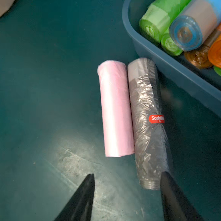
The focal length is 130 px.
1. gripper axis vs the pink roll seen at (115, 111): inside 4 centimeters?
Yes
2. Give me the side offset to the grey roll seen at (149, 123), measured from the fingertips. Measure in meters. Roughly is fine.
right: 0.03
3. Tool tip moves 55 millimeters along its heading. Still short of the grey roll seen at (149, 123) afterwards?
Yes
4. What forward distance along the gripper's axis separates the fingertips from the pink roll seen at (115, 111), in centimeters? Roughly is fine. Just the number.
10
